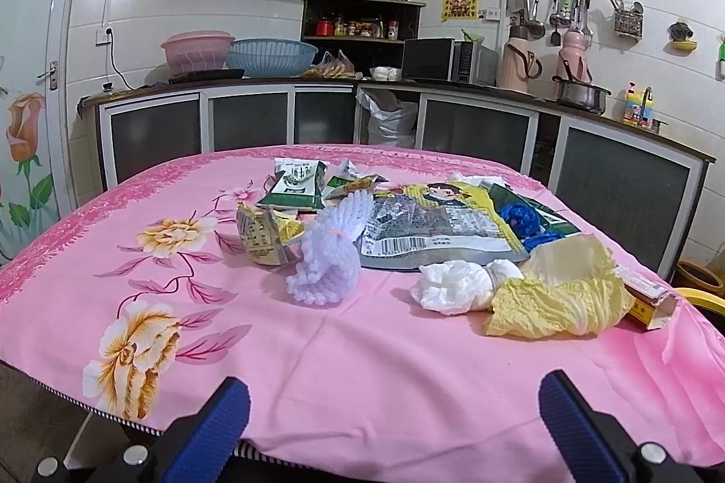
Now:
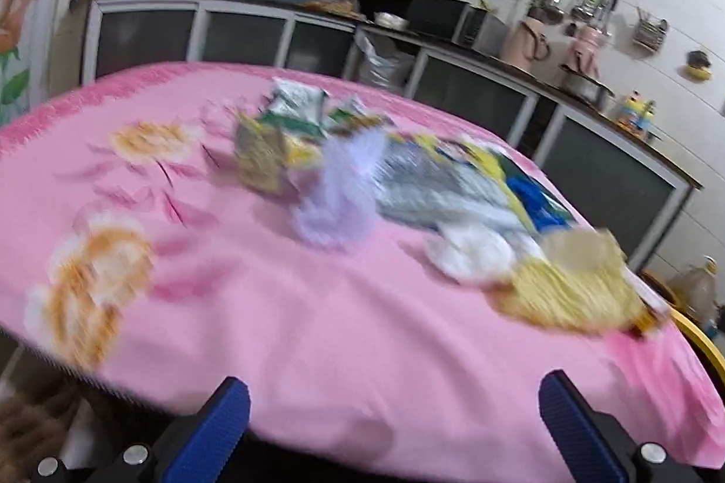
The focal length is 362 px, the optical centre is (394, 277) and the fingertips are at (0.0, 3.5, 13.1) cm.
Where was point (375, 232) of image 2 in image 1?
[364, 284]
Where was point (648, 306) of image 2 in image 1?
[646, 298]
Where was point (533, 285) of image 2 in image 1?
[513, 303]
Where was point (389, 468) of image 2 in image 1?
[377, 477]
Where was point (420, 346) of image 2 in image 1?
[400, 375]
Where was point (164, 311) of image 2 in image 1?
[191, 370]
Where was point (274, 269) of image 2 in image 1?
[277, 329]
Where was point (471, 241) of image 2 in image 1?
[448, 276]
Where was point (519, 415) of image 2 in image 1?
[500, 425]
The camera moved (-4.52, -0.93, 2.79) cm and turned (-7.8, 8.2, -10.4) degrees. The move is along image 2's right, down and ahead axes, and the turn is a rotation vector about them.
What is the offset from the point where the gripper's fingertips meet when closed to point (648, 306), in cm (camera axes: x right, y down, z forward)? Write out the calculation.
Same point in image 1: (646, 298)
Lens distortion: too large to triangulate
Depth by eye ≈ 24.7 cm
Right of the camera ≈ 21.2 cm
Down from the camera ≈ 2.4 cm
Offset = (right, down, depth) − fingertips = (21.2, 2.4, 24.7) − (0.0, 3.5, 13.1) = (21.2, -1.1, 11.6) cm
Between the fingers? no
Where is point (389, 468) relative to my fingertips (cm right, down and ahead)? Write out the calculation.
Same point in image 1: (377, 477)
Lens distortion: too large to triangulate
Depth by eye ≈ 13.8 cm
Right of the camera ≈ -0.2 cm
Down from the camera ≈ 8.1 cm
Offset = (right, down, depth) − fingertips = (-0.2, 8.1, 13.8) − (0.0, 3.5, 13.1) = (-0.2, 4.6, 0.7) cm
Between the fingers? no
